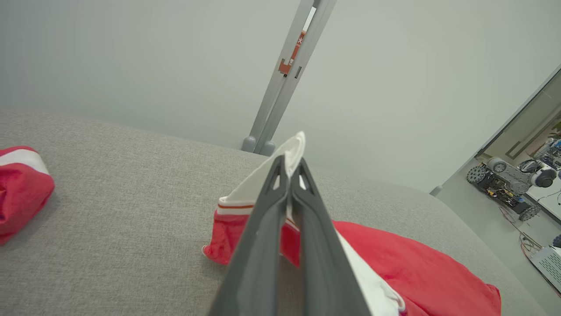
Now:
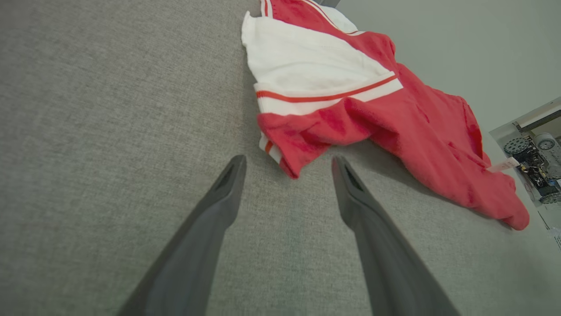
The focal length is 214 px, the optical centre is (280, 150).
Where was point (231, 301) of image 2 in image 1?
out of view
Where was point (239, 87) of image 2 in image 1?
out of view
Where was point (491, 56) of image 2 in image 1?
[416, 130]
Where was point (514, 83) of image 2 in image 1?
[444, 142]
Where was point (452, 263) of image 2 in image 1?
out of view
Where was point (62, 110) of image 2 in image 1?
out of view
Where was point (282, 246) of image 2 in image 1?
out of view
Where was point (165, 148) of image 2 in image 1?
out of view
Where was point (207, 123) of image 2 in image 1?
out of view
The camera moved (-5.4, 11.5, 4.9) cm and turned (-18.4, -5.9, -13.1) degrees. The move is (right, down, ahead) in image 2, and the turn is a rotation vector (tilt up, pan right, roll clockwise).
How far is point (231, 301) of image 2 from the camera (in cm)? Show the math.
In image 1: out of view, so can't triangulate
Estimated depth ≈ 10.1 cm
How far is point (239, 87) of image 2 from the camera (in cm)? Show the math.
In image 1: out of view, so can't triangulate
Estimated depth ≈ 15.4 cm
